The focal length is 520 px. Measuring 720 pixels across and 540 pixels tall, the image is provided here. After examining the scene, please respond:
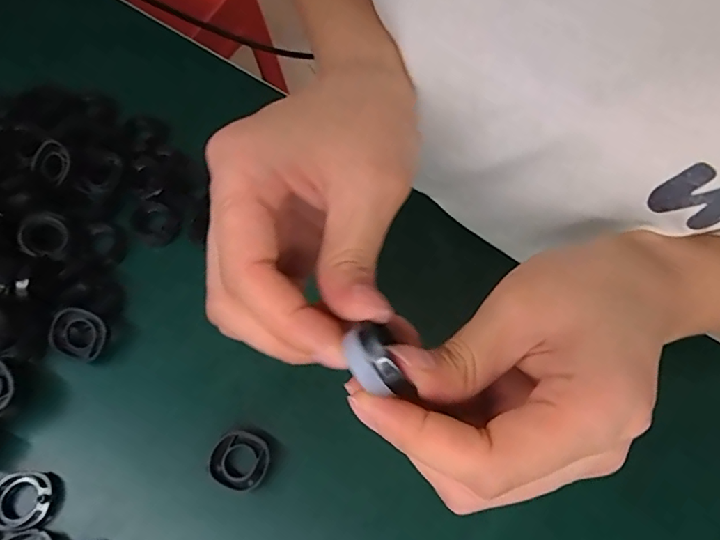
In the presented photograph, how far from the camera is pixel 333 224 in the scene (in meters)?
0.170

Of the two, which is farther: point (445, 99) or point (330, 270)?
point (445, 99)

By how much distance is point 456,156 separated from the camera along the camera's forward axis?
217 mm

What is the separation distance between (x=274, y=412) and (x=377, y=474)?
5.7cm

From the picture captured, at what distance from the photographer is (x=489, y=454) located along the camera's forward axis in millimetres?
128

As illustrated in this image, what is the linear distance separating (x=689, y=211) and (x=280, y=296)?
0.455 feet

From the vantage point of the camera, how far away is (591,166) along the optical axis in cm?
18.1

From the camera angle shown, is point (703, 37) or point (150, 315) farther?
point (150, 315)

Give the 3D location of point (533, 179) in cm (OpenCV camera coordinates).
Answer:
(6.9, -3.6, 20.3)

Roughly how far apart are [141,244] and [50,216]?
46 mm

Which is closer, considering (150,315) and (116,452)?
(116,452)

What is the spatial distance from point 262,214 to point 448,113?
0.305ft

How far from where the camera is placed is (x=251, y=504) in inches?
9.39

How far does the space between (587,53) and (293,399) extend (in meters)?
0.192

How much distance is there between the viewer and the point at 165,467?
242 millimetres

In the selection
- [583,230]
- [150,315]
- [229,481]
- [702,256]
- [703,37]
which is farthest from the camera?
[150,315]

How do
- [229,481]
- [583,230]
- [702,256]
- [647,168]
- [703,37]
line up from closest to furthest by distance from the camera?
[703,37], [647,168], [702,256], [583,230], [229,481]

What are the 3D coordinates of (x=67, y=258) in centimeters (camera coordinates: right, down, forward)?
(-15.1, -0.6, 27.6)

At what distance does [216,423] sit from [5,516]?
0.091 m

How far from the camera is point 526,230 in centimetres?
23.3

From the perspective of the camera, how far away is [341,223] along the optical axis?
0.168 meters

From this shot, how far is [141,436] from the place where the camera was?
0.249m

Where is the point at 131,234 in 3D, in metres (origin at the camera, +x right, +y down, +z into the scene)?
(-0.123, -0.019, 0.286)
